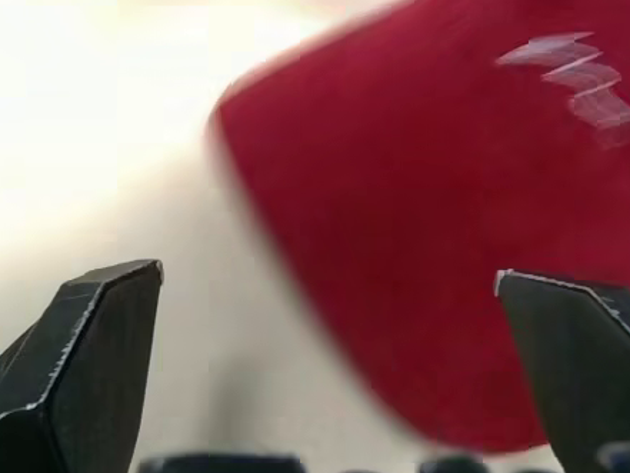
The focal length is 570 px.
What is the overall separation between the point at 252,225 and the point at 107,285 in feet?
0.308

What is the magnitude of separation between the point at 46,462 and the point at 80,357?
0.039 feet

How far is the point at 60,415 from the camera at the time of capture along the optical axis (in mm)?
59

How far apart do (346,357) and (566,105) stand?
0.092 metres

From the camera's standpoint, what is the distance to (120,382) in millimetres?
77

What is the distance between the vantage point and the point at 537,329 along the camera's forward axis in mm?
91

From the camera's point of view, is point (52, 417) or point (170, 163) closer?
point (52, 417)

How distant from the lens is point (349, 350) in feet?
0.524

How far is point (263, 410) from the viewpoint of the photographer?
137 millimetres

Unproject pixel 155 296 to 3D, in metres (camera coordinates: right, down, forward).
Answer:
(-0.029, 0.011, 0.100)

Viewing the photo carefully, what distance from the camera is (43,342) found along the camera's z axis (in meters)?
0.064

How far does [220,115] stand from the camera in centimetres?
18.7

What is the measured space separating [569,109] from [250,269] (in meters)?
0.099

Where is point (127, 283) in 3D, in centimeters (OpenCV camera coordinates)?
(-2.8, 0.7, 8.3)

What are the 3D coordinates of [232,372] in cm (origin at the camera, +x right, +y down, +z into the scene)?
(-2.1, 3.4, 14.1)

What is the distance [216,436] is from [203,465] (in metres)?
0.081

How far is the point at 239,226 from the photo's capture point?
16.8cm

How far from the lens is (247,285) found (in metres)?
0.157

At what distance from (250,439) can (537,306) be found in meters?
0.075
